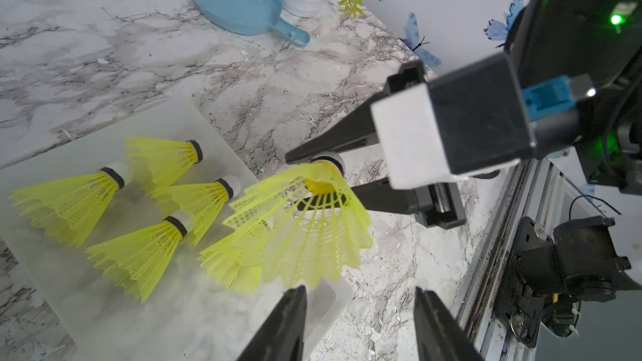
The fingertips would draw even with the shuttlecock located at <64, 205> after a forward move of 0.116 m.
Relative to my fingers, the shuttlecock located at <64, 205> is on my left.
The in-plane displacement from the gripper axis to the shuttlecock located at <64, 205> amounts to 0.251 m to the left and 0.049 m down.
